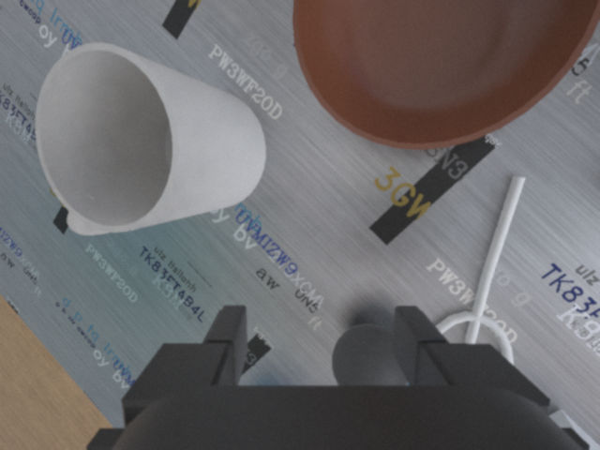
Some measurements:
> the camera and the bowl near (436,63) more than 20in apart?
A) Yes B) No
B) No
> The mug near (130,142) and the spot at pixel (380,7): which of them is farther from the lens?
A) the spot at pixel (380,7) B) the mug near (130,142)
B) the mug near (130,142)
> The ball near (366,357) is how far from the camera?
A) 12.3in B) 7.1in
B) 7.1in
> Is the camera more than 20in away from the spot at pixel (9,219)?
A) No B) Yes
A) No
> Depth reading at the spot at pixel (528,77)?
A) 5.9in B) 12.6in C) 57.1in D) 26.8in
A) 5.9in
